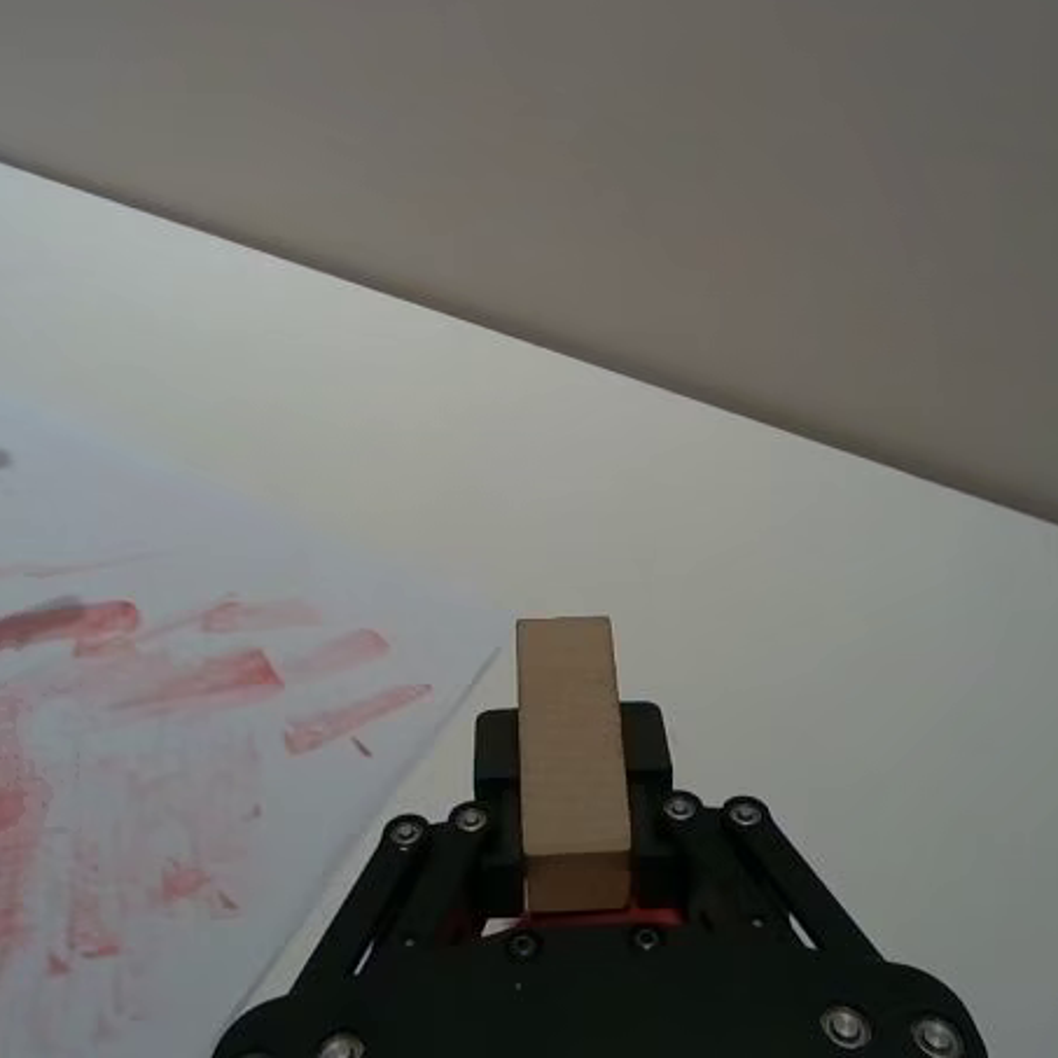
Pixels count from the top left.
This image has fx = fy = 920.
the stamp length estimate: 1.9 inches
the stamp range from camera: 5.9 inches
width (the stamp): 0.7 inches
